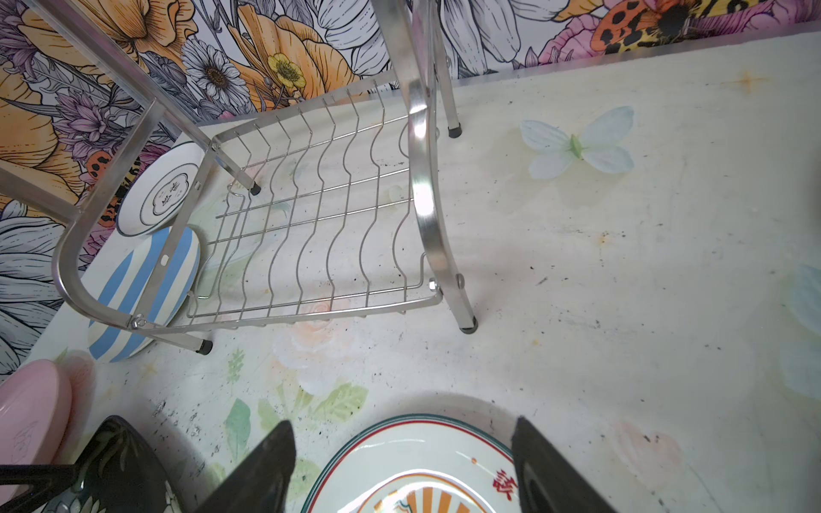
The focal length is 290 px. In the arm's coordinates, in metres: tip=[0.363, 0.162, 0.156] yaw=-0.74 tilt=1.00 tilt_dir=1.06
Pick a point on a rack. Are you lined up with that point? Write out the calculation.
Rack: pixel (309, 225)
Spot straight below the gripper: (467, 433)
Error right in the image ≈ -0.183 m
Error up in the image ≈ 0.220 m
Image right, in the arm's axes = (cos(yaw), sin(yaw)) = (cos(-0.74), sin(-0.74)) = (0.738, -0.674)
Image up, in the arm's axes = (-sin(yaw), cos(yaw)) = (0.674, 0.738)
Move = error right × image right + error up × image up = -0.183 × (0.738, -0.674) + 0.220 × (0.674, 0.738) = (0.013, 0.286) m
Target = tip + move = (0.363, 0.162) + (0.013, 0.286) = (0.376, 0.448) m
Length of the move = √(0.013² + 0.286²) = 0.286 m
Lined up (within 0.02 m)? 0.286 ≥ 0.02, so no
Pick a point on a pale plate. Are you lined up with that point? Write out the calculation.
Pale plate: pixel (420, 464)
Spot straight below the gripper: (467, 433)
Error right in the image ≈ -0.041 m
Error up in the image ≈ -0.020 m
Image right, in the arm's axes = (cos(yaw), sin(yaw)) = (cos(-0.74), sin(-0.74)) = (0.738, -0.674)
Image up, in the arm's axes = (-sin(yaw), cos(yaw)) = (0.674, 0.738)
Move = error right × image right + error up × image up = -0.041 × (0.738, -0.674) + (-0.020) × (0.674, 0.738) = (-0.044, 0.013) m
Target = tip + move = (0.363, 0.162) + (-0.044, 0.013) = (0.319, 0.175) m
Length of the move = √((-0.044)² + 0.013²) = 0.046 m
Lined up (within 0.02 m)? 0.046 ≥ 0.02, so no
